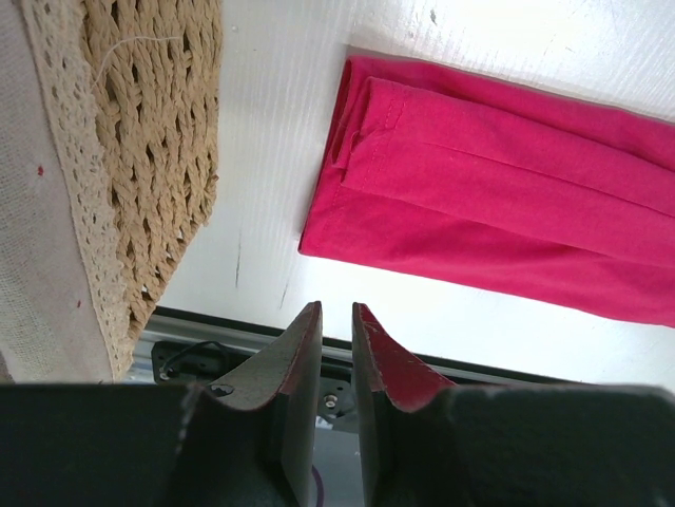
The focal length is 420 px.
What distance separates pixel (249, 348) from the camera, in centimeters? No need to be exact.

Around 39 cm.

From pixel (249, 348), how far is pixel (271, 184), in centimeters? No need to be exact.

About 18 cm apart.

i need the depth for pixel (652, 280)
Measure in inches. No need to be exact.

That's 12 in.

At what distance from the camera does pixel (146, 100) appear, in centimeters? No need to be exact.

Depth: 15 cm.

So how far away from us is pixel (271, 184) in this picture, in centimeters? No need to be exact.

The depth is 28 cm.

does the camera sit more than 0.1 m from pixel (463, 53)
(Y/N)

Y

